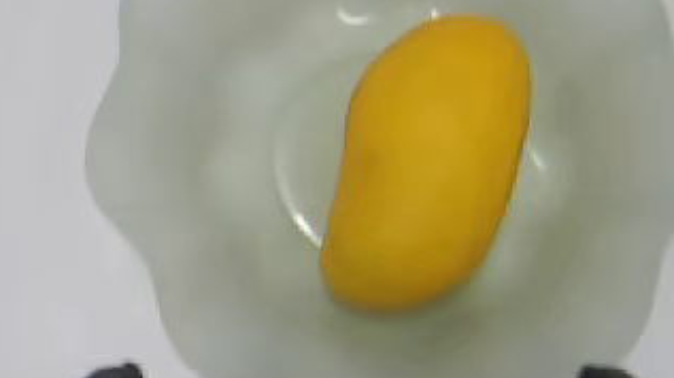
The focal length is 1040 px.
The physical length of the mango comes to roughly 0.112 m.
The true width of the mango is 0.060 m.
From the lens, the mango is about 0.354 m away.
